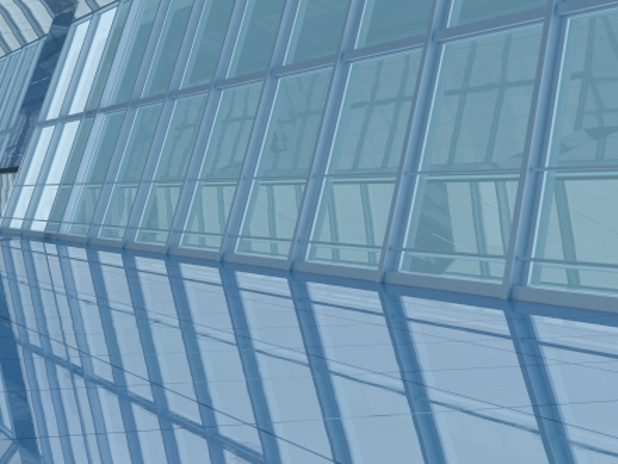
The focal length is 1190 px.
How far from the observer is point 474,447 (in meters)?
4.17

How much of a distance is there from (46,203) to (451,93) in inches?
776

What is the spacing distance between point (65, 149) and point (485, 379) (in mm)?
18428

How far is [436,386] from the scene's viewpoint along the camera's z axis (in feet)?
17.9

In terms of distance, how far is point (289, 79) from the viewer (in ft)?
120

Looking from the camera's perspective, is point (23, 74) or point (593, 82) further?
point (23, 74)

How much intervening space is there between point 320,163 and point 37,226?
10557 millimetres

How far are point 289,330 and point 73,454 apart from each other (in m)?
3.66

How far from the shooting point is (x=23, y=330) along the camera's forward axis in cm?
737

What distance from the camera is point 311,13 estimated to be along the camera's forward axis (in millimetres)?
37811

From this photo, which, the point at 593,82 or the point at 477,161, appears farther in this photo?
the point at 593,82

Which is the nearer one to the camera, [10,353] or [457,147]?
[10,353]

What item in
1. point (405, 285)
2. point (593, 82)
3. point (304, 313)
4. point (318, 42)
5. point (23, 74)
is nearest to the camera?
point (304, 313)

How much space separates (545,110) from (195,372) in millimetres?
5346

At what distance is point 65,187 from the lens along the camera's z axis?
40.4 meters

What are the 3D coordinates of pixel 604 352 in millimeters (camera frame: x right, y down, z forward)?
(1455, 531, 6690)

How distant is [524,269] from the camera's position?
10.1 metres

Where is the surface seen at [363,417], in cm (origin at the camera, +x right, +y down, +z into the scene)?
(18, 58, 470)

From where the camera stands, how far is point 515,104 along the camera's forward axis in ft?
137

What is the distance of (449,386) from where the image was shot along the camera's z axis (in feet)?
17.9

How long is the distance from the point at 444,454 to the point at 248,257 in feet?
35.5

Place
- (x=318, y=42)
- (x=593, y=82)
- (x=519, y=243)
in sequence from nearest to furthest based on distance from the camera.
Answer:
(x=519, y=243)
(x=318, y=42)
(x=593, y=82)

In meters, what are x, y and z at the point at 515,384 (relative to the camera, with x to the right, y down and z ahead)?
(0.83, 0.56, 5.52)
